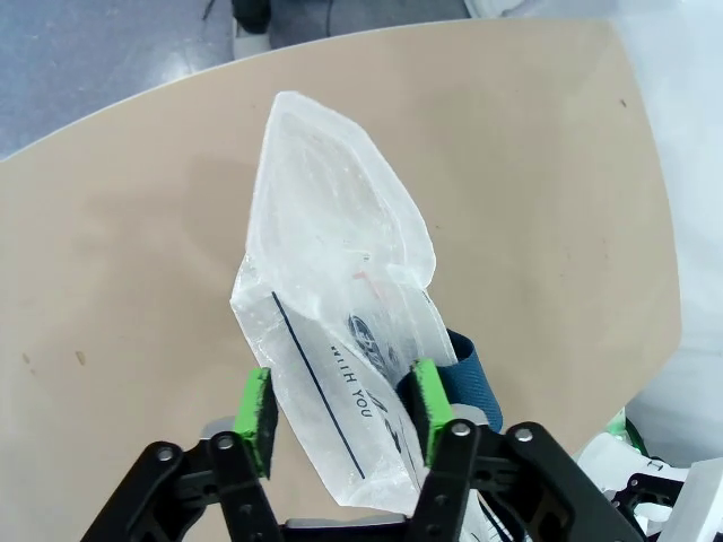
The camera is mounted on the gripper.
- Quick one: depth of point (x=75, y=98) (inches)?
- 38.2 in
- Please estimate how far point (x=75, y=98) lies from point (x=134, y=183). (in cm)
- 109.0 cm
